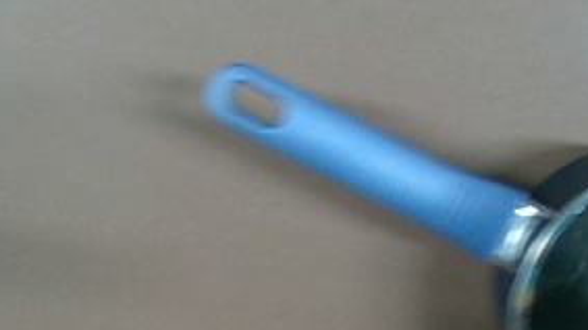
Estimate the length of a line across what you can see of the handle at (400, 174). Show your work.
True size ≈ 16.5 cm
Edges: (211, 80), (525, 236)
Size in the image = √((525 − 211)² + (236 − 80)²) = 351 px
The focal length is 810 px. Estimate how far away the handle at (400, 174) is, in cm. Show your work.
Depth = focal length × true size ÷ size in the image = 810 × 16.5 ÷ 351 = 38.1 cm
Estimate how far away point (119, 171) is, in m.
0.466
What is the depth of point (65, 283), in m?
0.480
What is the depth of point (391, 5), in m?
0.446
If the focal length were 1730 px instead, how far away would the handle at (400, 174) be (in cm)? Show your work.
Depth = focal length × true size ÷ size in the image = 1730 × 16.5 ÷ 351 = 81.3 cm
